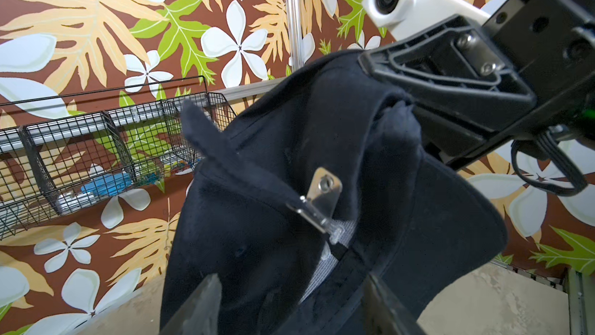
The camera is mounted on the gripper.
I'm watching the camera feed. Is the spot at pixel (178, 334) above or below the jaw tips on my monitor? below
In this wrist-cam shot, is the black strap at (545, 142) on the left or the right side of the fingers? right
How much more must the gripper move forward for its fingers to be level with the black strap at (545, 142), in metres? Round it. 0.06 metres
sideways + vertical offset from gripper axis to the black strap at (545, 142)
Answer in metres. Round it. 0.14 metres to the right and 0.03 metres up
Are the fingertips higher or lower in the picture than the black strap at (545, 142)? lower
